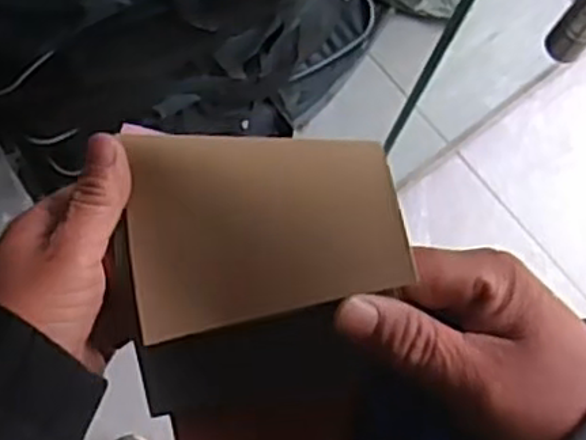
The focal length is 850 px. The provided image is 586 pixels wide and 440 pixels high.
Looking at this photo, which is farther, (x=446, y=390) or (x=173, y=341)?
(x=173, y=341)

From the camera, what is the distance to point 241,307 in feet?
1.261

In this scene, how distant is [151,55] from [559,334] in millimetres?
906

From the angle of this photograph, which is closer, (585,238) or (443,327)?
(443,327)

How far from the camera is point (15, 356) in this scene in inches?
13.61

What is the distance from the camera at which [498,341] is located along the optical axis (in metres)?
0.353

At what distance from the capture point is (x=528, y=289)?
14.21 inches

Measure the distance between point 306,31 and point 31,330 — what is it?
44.47 inches

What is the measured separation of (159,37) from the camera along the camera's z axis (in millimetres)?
1123

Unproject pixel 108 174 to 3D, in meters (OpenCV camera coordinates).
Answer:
(-0.086, -0.021, 0.389)

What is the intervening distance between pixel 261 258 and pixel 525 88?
1.366 metres

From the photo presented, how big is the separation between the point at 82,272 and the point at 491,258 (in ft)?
0.576

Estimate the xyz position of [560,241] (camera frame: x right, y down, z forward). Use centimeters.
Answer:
(49.6, 3.5, 165.5)

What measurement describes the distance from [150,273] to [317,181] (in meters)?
0.088

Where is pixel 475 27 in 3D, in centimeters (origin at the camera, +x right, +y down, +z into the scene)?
(33.6, -35.8, 158.2)

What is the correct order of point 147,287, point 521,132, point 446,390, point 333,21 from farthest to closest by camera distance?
point 521,132
point 333,21
point 147,287
point 446,390

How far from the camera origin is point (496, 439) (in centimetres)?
36.1

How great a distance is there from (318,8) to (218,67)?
24.6 cm

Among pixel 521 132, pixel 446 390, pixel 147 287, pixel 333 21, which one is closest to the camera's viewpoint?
pixel 446 390

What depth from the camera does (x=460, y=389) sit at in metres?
0.352

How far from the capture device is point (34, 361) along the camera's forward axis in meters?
0.351

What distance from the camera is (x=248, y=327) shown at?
391 millimetres

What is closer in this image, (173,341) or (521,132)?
(173,341)
